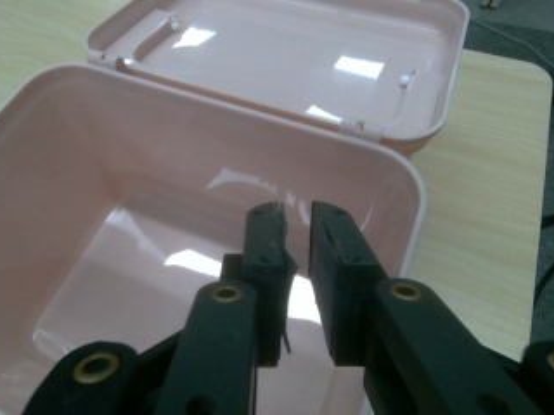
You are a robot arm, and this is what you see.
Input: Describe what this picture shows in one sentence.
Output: A black robot gripper is held over an empty, open pale pink plastic box with a hinged lid, on a light wood-patterned table.
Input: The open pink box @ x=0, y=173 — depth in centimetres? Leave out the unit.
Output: 20.2
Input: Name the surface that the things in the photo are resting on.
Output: A light wood-patterned table
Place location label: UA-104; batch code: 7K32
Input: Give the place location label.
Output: UA-104
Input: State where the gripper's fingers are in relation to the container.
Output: The gripper's fingers are over the open container.
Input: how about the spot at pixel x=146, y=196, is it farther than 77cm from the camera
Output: no
